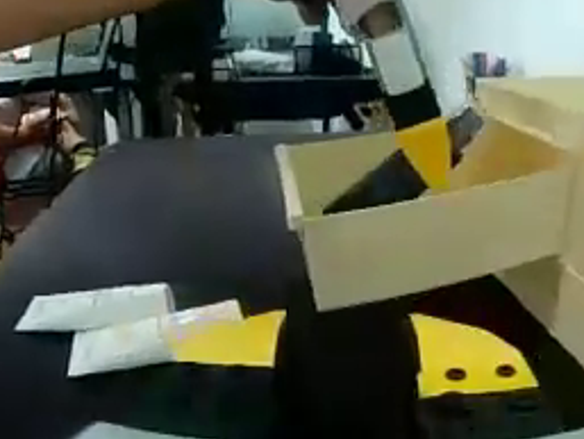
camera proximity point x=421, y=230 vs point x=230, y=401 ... Point x=230, y=401.
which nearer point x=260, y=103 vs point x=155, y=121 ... Point x=155, y=121.
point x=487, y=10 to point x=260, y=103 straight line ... 78.8 cm.
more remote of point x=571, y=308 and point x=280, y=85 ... Point x=280, y=85.
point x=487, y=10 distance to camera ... 79.0 cm.
